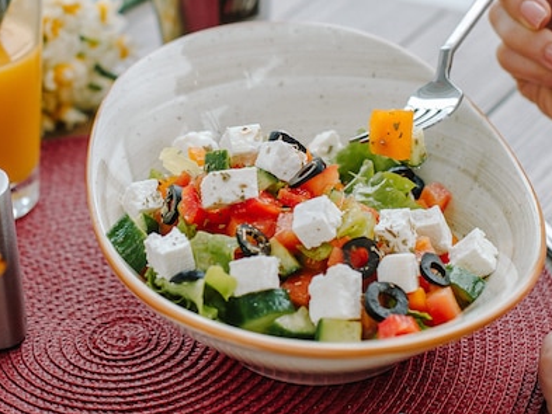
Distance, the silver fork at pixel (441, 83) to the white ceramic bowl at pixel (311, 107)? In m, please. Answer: about 0.069 m
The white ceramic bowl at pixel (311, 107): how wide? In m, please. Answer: about 0.222 m
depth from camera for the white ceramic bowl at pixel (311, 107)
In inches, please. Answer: about 33.7 in
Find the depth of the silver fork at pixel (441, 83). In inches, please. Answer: about 32.6 in
